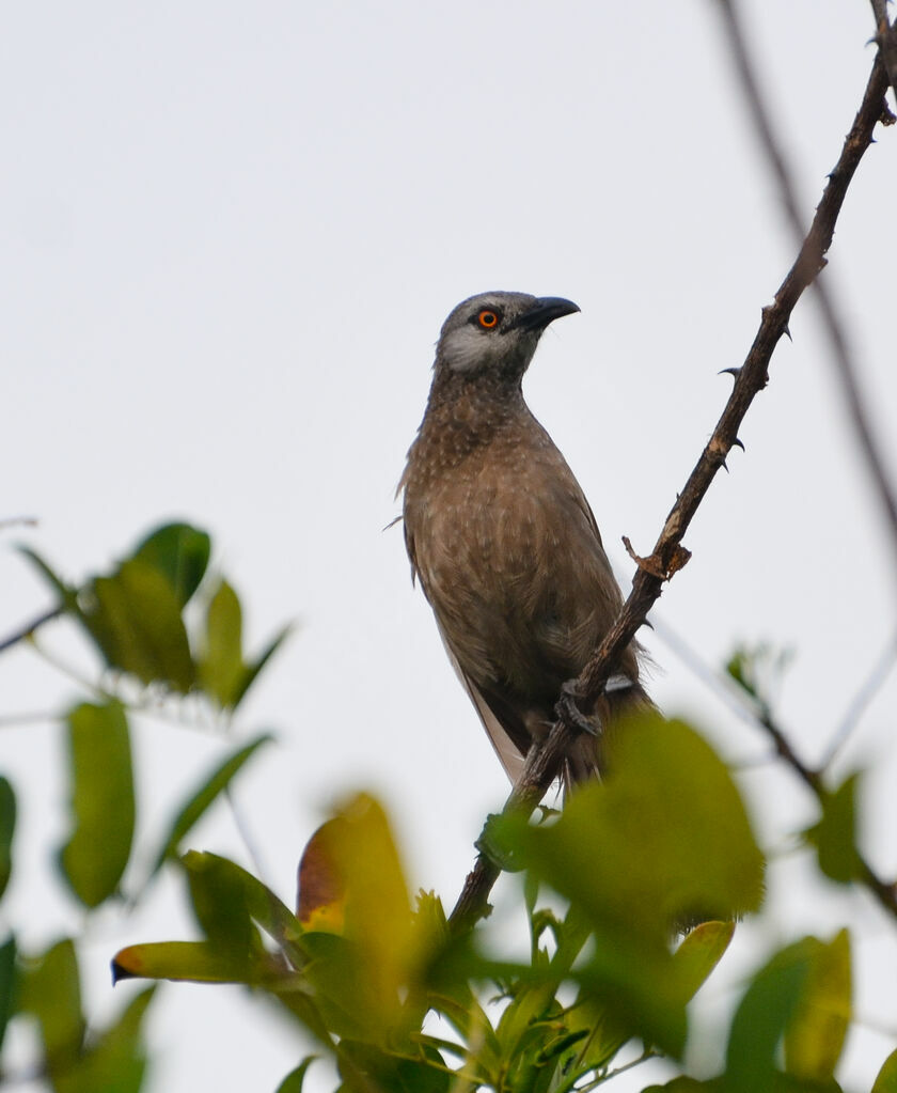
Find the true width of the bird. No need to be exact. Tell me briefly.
The bird is roughly 62 millimetres across.

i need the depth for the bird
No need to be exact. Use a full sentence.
Relative to the camera, the bird sits at a depth of 655 millimetres.

